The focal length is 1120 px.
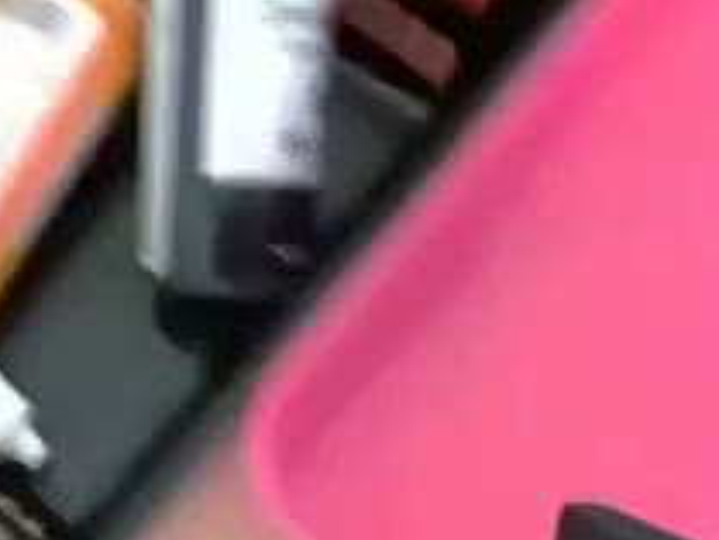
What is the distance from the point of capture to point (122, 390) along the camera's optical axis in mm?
235

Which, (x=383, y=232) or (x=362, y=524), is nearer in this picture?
(x=383, y=232)

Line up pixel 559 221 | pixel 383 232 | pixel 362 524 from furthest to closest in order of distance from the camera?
pixel 559 221
pixel 362 524
pixel 383 232

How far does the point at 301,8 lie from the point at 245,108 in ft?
0.07

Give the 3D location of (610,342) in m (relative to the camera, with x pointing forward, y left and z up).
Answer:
(0.254, -0.051, -0.016)

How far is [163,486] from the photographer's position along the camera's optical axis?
179mm

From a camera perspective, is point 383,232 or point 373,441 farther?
point 373,441

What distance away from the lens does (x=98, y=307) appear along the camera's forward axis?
0.787ft

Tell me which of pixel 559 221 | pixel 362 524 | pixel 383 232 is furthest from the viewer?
pixel 559 221

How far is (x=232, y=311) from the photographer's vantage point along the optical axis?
0.23 metres

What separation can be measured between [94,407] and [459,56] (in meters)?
0.11

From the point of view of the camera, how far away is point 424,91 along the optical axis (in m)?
0.26

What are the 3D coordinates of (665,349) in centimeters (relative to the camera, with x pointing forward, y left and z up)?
(25.6, -6.3, -1.7)

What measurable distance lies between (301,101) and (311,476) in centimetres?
7.8

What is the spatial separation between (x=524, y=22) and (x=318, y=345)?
0.09 m

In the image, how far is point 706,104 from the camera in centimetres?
27.5

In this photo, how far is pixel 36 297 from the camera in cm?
23.8

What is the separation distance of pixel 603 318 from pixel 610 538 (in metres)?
0.16

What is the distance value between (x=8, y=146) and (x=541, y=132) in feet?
0.39

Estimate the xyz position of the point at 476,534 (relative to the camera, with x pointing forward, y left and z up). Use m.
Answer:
(0.237, -0.023, -0.055)

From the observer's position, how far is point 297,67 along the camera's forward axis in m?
0.21

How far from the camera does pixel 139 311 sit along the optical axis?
241 mm
